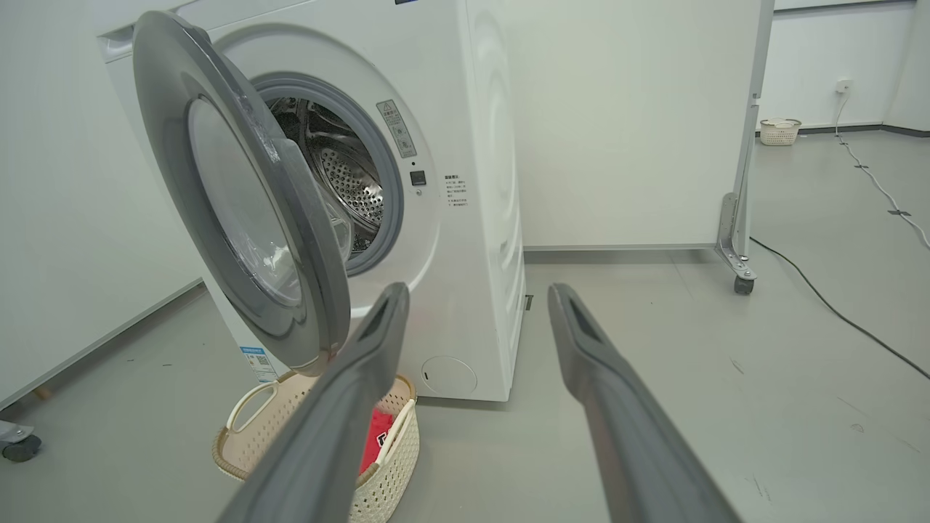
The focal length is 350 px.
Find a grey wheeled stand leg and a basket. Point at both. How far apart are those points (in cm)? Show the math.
Grey wheeled stand leg: pixel (744, 282), depth: about 93.8 cm
Basket: pixel (240, 444), depth: about 58.7 cm
Difference across the image: about 117.2 cm
Depth difference = 93.8 - 58.7 = 35.1 cm
Total distance = sqrt(difference across the image^2 + depth difference^2) = sqrt(117.2^2 + 35.1^2) = 122.3 cm
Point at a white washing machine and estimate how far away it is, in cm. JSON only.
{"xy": [375, 73], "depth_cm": 47.4}
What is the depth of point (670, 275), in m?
1.10
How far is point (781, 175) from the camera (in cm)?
180.6
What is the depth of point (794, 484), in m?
0.51
